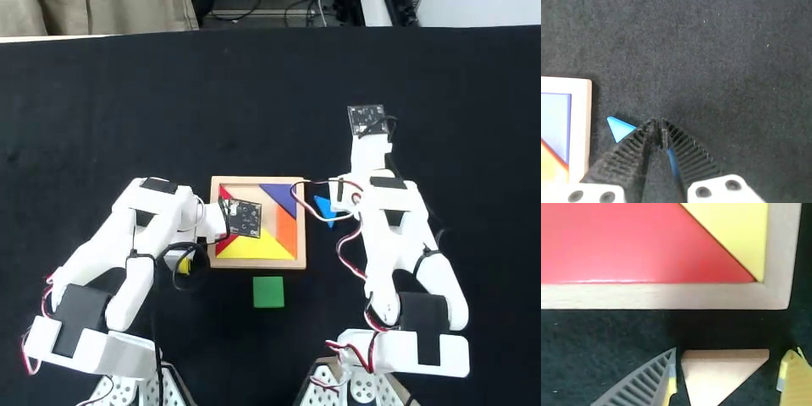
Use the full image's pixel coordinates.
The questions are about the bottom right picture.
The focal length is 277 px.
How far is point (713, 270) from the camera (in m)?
0.097
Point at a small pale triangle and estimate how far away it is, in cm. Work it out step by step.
Position in the image: (717, 376)
Opposite edges: (699, 349), (734, 389)
Span in the image = √((734 - 699)² + (389 - 349)²) = 53 px
Real span ≈ 2.3 cm
Depth = focal length × real span / span in the image = 277 × 2.3 / 53 = 12.0 cm
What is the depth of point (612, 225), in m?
0.097
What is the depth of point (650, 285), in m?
0.103
